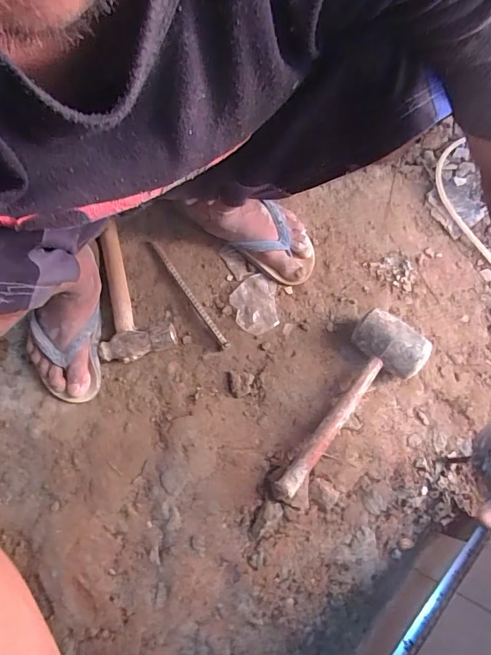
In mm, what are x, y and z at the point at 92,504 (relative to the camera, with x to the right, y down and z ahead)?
(-209, 241, 584)

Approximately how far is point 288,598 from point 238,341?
1.157ft

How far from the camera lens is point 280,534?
22.06 inches

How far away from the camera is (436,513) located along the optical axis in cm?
61.5

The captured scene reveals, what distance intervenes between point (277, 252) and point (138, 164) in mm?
429

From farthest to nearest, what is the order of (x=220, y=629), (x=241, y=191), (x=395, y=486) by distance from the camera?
(x=395, y=486), (x=220, y=629), (x=241, y=191)

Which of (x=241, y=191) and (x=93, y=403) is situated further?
(x=93, y=403)

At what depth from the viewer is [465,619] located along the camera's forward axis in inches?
16.84

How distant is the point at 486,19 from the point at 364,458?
0.518 m

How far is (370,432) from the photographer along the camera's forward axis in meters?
0.618

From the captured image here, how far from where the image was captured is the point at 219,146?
27.9 cm

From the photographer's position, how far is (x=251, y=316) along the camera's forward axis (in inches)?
26.45

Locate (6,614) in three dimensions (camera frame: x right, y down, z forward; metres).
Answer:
(-0.158, 0.189, 0.282)

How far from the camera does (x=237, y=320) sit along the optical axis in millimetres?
672

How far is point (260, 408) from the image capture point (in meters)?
0.622

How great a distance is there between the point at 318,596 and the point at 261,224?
0.529 meters

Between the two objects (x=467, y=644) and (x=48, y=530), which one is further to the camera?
(x=48, y=530)

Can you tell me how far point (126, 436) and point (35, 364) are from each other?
0.560 feet

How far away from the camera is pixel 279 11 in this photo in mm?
212

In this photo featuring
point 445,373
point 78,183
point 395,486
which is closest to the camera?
point 78,183

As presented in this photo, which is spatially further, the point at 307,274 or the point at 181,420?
the point at 307,274

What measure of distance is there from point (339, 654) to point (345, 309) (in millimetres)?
473

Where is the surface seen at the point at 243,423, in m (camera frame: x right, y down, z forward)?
(-0.003, 0.138, 0.615)
